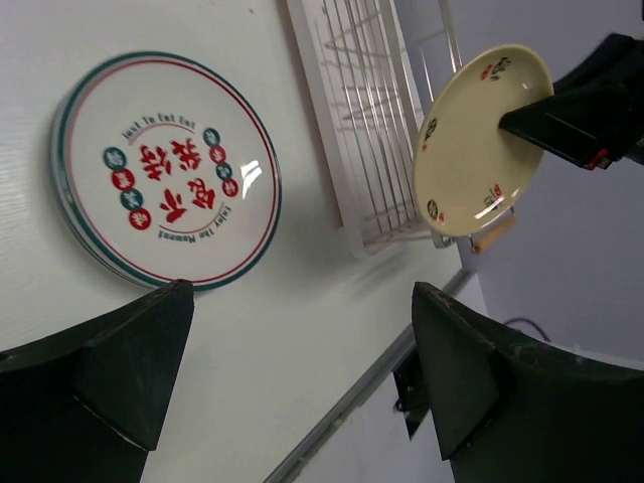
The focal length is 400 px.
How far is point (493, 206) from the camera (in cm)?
35.5
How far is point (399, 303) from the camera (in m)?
0.626
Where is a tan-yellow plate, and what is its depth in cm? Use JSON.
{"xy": [475, 168], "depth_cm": 33.4}
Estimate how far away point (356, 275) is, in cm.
55.0
